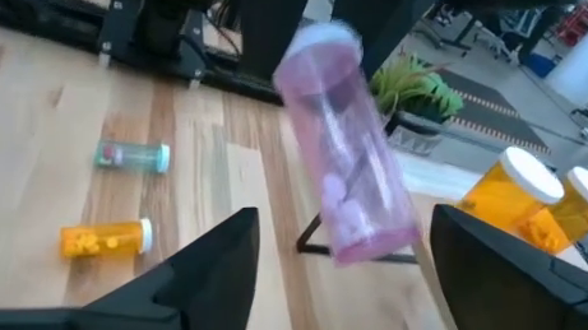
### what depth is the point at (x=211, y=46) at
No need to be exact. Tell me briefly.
From where the picture was taken, the point at (x=211, y=46) is about 23 in away.

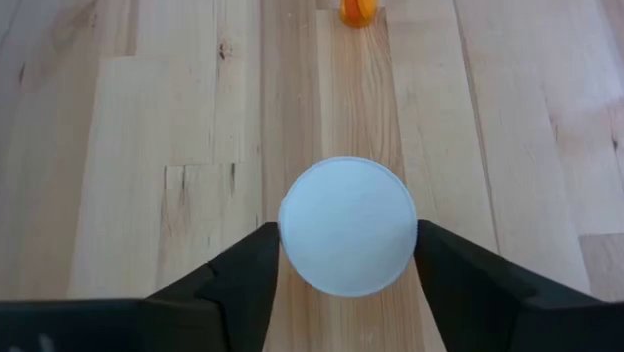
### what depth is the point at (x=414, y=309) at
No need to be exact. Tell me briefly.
From where the picture was taken, the point at (x=414, y=309) is about 6 in away.

